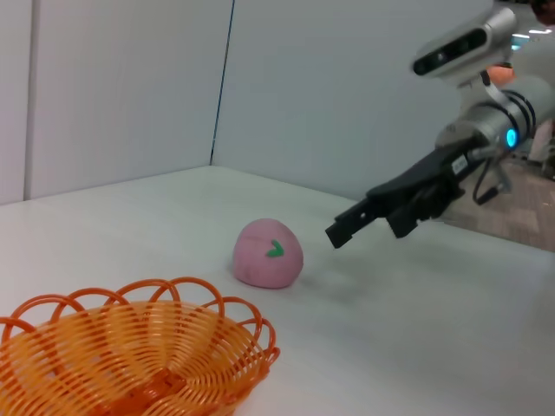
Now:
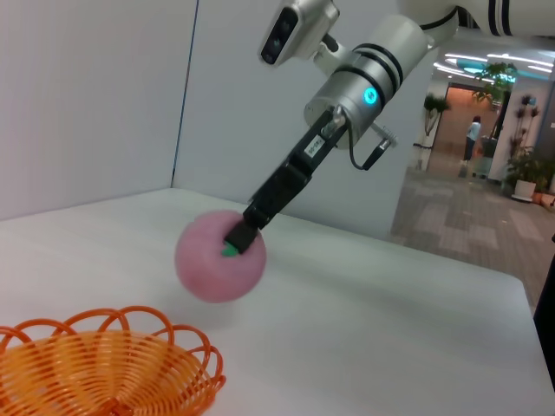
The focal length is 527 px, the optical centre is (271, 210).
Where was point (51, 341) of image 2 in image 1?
[104, 311]
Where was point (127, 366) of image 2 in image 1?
[178, 336]
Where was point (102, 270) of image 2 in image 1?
[147, 245]
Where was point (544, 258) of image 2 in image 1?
out of view
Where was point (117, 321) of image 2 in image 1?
[168, 291]
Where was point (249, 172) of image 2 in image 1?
[288, 149]
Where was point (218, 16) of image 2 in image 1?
out of view
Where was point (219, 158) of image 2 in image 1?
[258, 135]
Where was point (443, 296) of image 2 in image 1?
[494, 275]
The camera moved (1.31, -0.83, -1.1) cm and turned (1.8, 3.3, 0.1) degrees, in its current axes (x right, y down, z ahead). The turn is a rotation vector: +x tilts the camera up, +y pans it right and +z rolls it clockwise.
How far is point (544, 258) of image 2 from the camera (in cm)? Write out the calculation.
In image 1: out of view, so can't triangulate
Depth ≈ 265.7 cm
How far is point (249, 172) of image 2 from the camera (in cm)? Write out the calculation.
In image 1: (288, 149)
Lens distortion: small
Corrected for the turn = (288, 149) rotated by (-1.8, -3.3, -0.1) degrees = (258, 166)
Disparity in x = 258 - 249 = 9 px, too small to triangulate
Depth ≈ 82.9 cm
